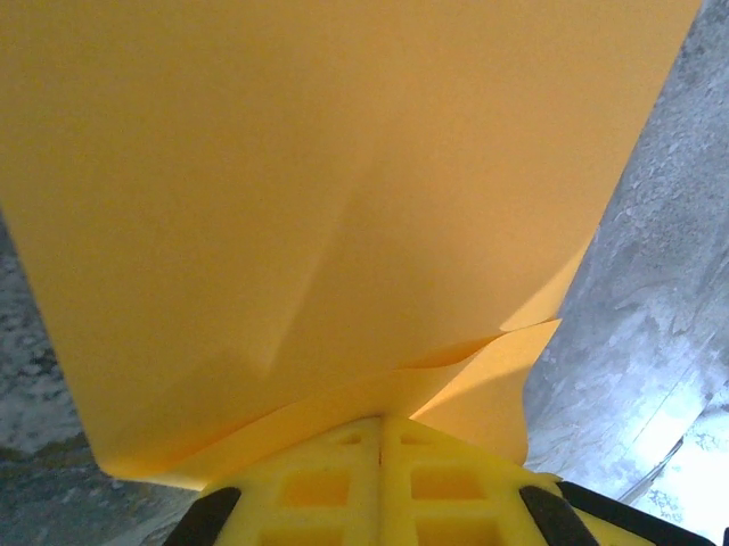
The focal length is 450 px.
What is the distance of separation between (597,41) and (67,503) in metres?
0.102

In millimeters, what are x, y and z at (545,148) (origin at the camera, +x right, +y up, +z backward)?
(30, 22, -77)

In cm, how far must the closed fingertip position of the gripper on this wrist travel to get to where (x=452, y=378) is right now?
2.2

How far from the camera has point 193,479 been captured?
0.223 feet

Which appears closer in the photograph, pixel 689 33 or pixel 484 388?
pixel 689 33

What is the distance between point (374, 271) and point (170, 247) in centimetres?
3.0

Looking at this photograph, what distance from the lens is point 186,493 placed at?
0.070 m

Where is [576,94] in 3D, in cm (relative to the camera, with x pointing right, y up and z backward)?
(3.5, 3.0, -7.4)

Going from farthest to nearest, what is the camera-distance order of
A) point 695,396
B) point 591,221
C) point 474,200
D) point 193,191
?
point 695,396, point 591,221, point 474,200, point 193,191

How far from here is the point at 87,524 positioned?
0.200 ft

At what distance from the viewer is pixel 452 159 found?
0.216 feet

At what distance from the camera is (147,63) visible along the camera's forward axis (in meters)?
0.038

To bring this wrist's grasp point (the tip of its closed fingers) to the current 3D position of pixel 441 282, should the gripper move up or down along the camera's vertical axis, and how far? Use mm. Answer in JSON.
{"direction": "up", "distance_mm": 33}

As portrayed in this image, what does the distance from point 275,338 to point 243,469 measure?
22mm

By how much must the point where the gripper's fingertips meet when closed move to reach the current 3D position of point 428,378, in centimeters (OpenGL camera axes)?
(1.1, 1.3, 0.0)

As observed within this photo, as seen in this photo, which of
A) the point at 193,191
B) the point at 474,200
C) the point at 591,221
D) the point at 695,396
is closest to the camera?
the point at 193,191

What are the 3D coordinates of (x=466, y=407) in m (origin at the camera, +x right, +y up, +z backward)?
(0.024, -0.033, -0.111)

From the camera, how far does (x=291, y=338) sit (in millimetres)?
66

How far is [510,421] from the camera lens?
0.436 feet

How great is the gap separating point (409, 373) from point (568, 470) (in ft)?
0.660

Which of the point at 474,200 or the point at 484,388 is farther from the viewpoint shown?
the point at 484,388

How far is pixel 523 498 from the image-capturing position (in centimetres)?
5.9

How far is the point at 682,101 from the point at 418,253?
7.5 centimetres

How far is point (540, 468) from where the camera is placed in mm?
198

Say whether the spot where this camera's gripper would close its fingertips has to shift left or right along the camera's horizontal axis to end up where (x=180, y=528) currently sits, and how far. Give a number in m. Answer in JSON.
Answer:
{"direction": "left", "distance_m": 0.025}

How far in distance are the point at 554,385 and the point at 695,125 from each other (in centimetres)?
8.5

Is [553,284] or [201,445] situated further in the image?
[553,284]
